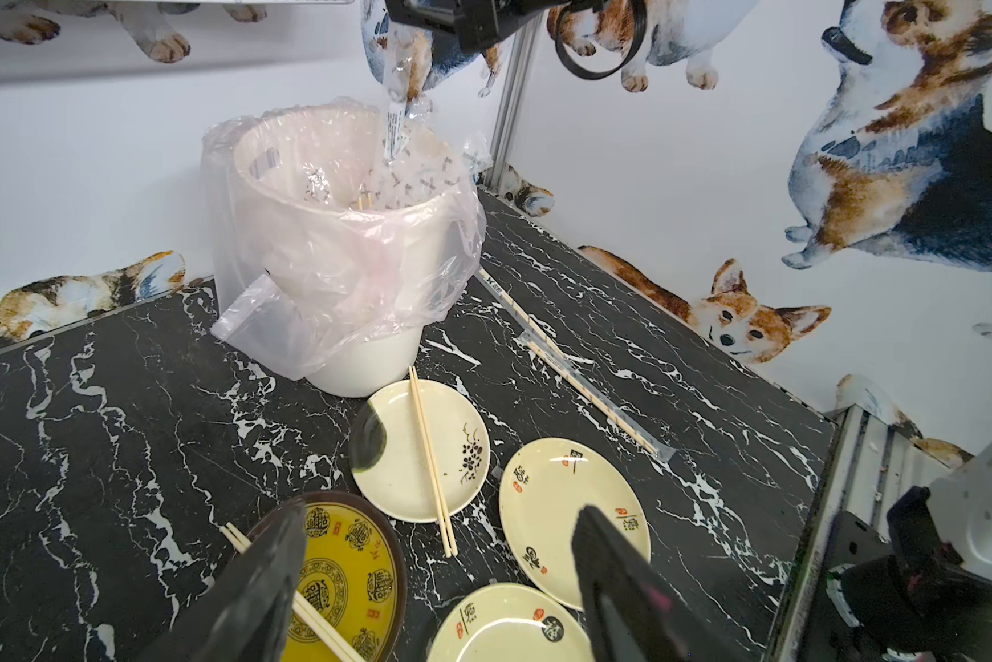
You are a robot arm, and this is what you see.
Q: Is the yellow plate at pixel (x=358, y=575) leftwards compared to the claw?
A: Yes.
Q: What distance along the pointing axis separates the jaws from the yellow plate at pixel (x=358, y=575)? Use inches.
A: 5.4 inches.
